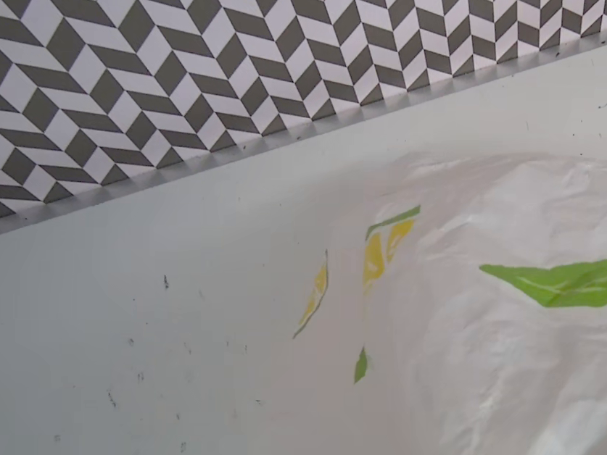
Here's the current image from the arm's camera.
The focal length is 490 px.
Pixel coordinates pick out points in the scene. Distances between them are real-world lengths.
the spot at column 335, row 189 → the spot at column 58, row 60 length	22cm.
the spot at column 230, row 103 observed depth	52cm.
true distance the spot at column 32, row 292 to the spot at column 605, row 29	59cm.
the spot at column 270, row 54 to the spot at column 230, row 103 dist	6cm.
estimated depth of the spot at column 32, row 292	52cm.
